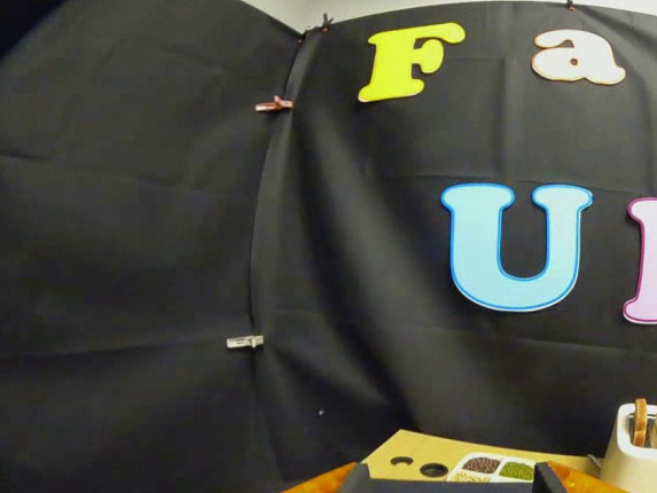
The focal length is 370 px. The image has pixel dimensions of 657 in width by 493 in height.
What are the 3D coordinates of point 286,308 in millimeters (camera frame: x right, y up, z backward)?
(-116, -180, -953)

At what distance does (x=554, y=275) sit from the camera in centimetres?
64.6

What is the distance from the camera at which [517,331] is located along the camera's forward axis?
668mm

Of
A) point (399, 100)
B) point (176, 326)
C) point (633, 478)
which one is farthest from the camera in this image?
point (399, 100)

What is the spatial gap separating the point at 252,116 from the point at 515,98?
0.706 meters

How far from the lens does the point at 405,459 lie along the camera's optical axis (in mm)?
627

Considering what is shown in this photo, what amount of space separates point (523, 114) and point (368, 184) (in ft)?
1.394

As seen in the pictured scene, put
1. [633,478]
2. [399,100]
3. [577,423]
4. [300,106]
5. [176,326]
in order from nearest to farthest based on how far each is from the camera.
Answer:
[633,478]
[577,423]
[176,326]
[399,100]
[300,106]

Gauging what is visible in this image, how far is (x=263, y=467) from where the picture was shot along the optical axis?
0.867 m

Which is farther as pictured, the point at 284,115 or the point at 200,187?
the point at 284,115

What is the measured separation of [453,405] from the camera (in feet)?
2.310

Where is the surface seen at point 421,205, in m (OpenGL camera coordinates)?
(0.208, 0.109, -0.821)

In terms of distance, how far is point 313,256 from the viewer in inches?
37.43

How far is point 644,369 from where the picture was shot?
1.593ft

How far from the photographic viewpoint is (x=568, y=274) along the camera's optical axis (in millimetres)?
631

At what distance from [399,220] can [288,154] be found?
1.380 feet

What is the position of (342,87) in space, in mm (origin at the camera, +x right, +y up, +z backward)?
(1, 539, -1014)

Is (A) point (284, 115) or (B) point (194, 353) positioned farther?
(A) point (284, 115)

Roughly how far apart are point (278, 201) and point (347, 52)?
588 millimetres

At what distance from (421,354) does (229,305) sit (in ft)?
1.636

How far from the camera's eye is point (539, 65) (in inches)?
28.90

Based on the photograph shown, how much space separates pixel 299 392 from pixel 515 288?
2.053 feet
